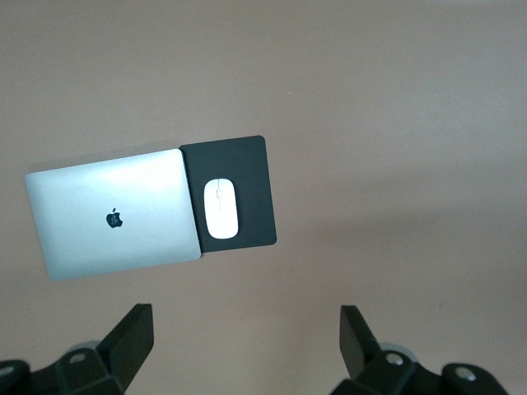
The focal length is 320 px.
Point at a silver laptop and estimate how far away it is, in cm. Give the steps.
Pixel: (118, 214)
Opposite edges: (37, 229), (190, 203)
Span in pixels = sqrt((190 - 37)**2 + (229 - 203)**2) = 155 px
Physical span ~ 29.8 cm
Distance from the camera = focal length * physical span / span in pixels = 320 * 29.8 / 155 = 61.5 cm
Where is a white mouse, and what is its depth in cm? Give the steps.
Pixel: (218, 193)
Opposite edges: (217, 178), (224, 239)
Span in pixels = sqrt((224 - 217)**2 + (239 - 178)**2) = 61 px
Physical span ~ 11.4 cm
Distance from the camera = focal length * physical span / span in pixels = 320 * 11.4 / 61 = 59.8 cm
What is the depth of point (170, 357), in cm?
63.8
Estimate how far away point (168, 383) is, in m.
0.645
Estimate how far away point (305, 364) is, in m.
0.639
